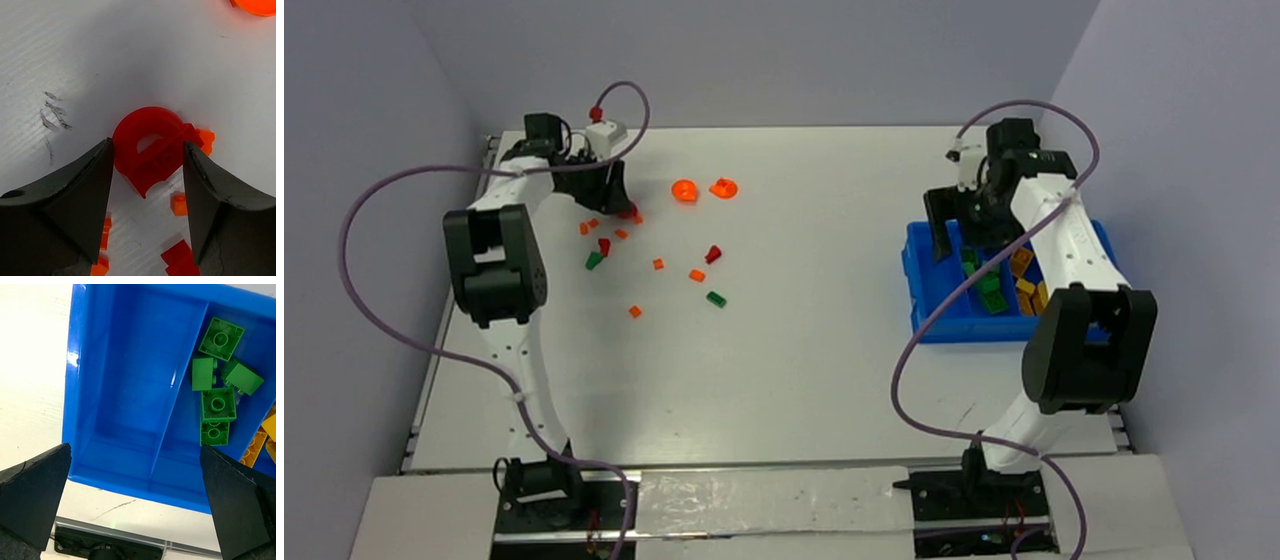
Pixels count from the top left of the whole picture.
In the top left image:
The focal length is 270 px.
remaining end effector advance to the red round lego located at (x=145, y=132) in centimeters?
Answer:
0.8 cm
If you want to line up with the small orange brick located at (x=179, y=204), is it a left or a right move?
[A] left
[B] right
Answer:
B
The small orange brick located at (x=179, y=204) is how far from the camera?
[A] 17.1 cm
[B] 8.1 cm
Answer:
A
